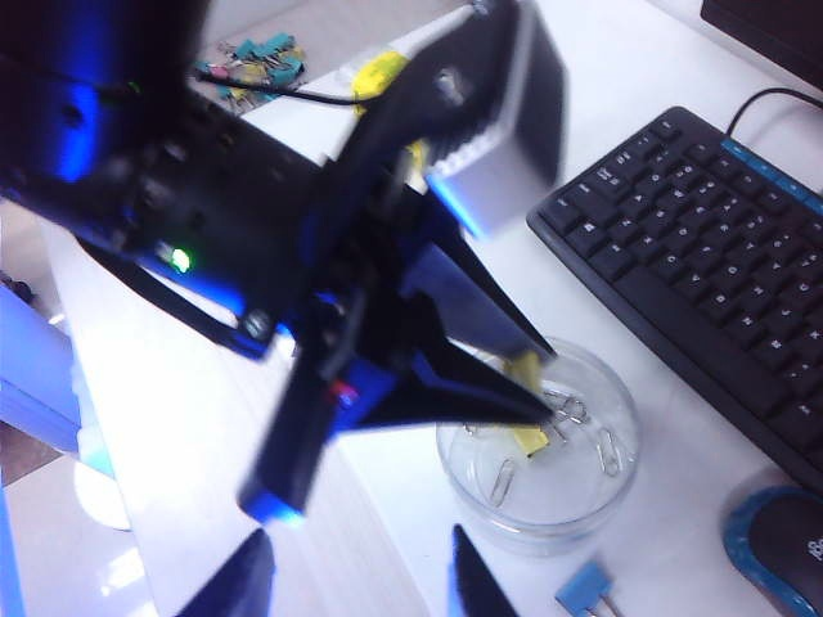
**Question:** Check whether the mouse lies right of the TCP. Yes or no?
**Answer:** yes

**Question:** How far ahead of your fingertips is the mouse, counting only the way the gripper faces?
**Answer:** about 11.8 centimetres

